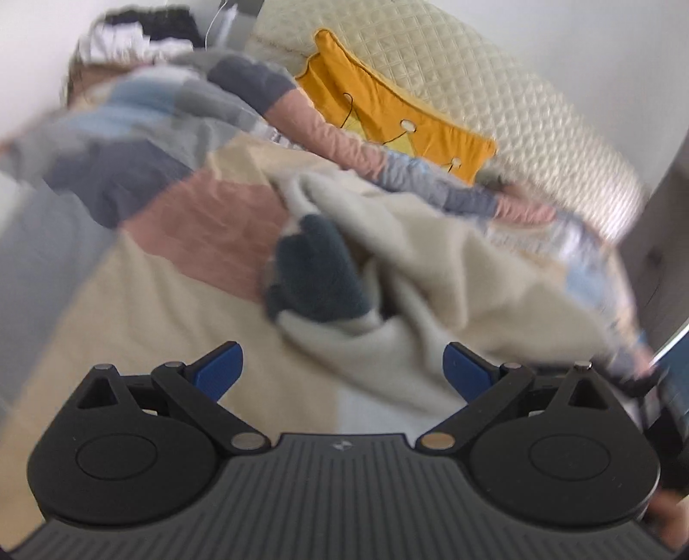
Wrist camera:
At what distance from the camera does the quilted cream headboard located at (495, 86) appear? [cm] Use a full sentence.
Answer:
The range from the camera to the quilted cream headboard located at (495, 86) is 87.1 centimetres.
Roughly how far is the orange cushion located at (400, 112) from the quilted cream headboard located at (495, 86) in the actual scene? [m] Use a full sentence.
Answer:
The real-world distance between the orange cushion located at (400, 112) and the quilted cream headboard located at (495, 86) is approximately 0.391 metres.
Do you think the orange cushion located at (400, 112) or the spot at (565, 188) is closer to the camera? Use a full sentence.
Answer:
Looking at the orange cushion located at (400, 112) and the spot at (565, 188), the camera sits closer to the orange cushion located at (400, 112).
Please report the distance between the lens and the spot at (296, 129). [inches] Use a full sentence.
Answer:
From the lens, the spot at (296, 129) is about 20.6 inches away.
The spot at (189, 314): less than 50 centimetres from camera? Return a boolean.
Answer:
True
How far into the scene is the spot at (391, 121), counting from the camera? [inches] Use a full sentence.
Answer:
The z-distance from the camera to the spot at (391, 121) is 31.4 inches.
